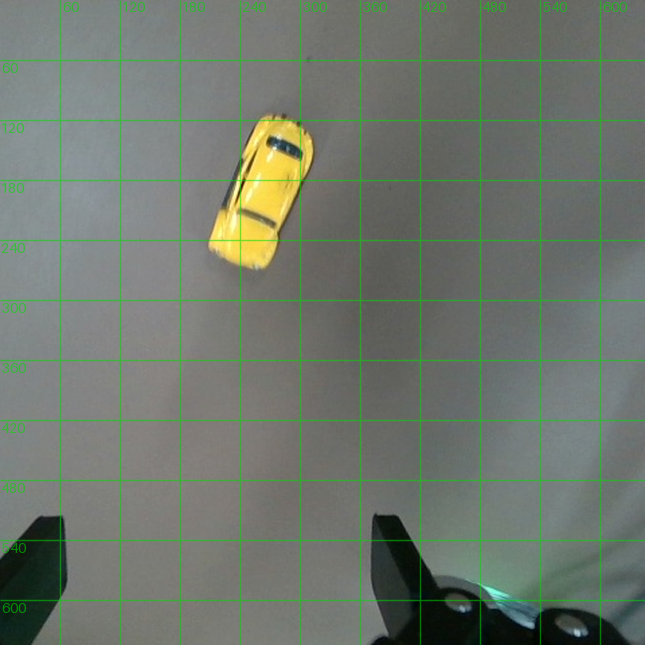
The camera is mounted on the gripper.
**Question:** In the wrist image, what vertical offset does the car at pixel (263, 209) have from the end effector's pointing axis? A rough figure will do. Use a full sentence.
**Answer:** In the eye-in-hand camera, the up/down gap between the gripper's aim and the car at pixel (263, 209) is 13 cm up.

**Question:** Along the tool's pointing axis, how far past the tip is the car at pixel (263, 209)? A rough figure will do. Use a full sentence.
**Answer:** Depth-wise, along the approach, the car at pixel (263, 209) lies in front of the fingers by 20 cm.

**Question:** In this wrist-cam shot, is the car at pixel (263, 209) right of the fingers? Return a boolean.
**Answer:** True

